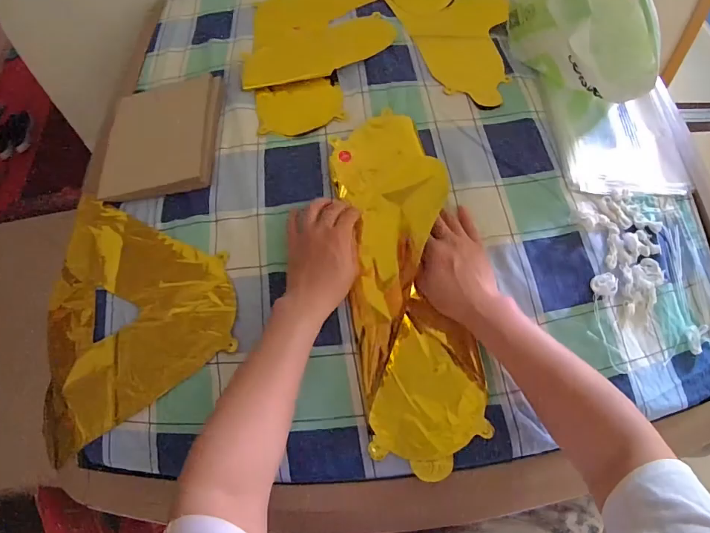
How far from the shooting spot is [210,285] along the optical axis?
1.681 feet

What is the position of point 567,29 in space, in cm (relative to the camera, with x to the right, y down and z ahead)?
(27.9, -30.6, 49.2)

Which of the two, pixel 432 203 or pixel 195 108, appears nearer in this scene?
pixel 432 203

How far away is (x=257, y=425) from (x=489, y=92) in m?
0.516

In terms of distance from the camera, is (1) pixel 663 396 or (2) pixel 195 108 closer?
(1) pixel 663 396

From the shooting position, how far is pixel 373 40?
2.108 ft

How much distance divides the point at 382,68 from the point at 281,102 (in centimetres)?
15.6

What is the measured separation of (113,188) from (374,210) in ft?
1.176

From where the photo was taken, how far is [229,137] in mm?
593

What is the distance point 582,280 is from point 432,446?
0.250 m

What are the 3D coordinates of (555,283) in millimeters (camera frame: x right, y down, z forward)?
(225, 23, 481)

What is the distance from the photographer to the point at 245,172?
565 mm

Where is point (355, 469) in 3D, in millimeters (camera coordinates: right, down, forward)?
(-1, 203, 426)

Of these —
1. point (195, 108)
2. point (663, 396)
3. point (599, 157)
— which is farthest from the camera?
point (195, 108)

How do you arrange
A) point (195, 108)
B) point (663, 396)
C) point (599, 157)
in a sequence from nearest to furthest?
point (663, 396), point (599, 157), point (195, 108)

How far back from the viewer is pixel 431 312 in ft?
1.589

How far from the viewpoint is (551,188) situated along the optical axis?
0.525 meters

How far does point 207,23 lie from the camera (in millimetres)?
711

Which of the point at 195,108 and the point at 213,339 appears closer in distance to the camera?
the point at 213,339

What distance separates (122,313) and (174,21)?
551mm

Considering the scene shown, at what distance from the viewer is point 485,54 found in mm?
617

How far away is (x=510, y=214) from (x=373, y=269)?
17.7 centimetres

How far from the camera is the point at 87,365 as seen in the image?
0.487 metres
